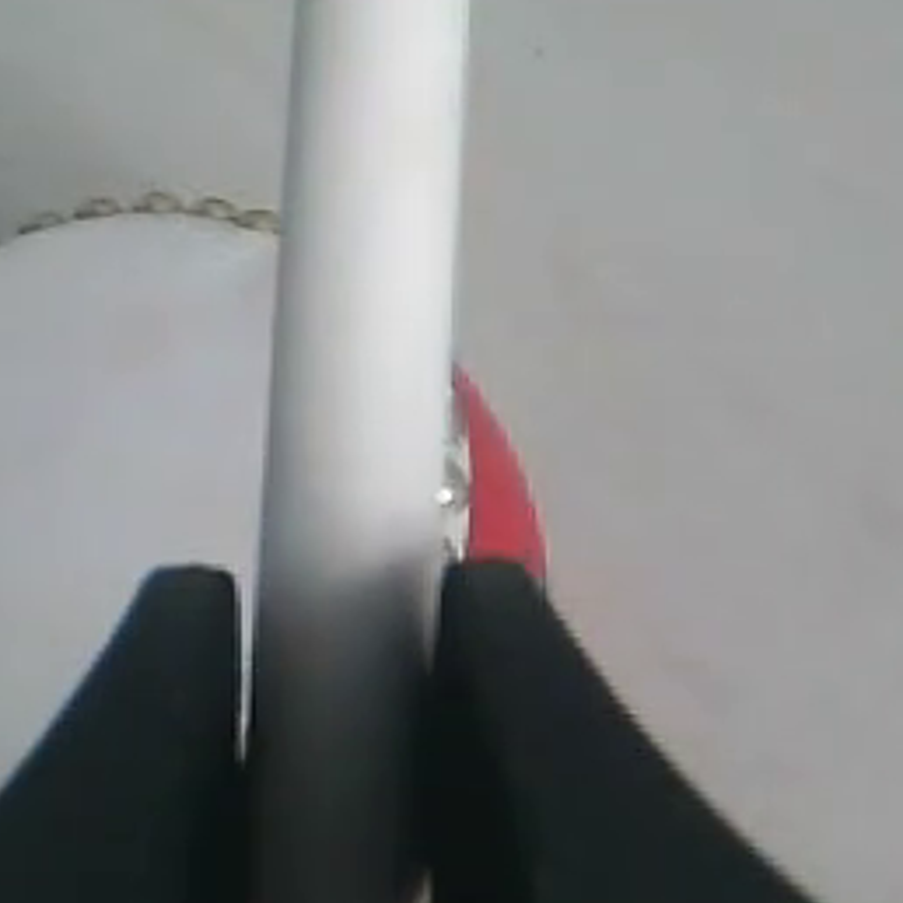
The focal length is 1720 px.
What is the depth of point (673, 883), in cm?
7.8
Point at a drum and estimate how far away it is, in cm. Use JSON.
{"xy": [43, 432], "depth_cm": 28.9}
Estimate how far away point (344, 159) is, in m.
0.11
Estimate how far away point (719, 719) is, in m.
0.35
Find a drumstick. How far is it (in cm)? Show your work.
Location: (372, 159)
Edges: (281, 277), (452, 288)
Size in pixels = √((452 − 281)² + (288 − 277)²) = 171 px
Actual size ≈ 1.1 cm
Distance from the camera = focal length × actual size ÷ size in pixels = 1720 × 1.1 ÷ 171 = 11.1 cm
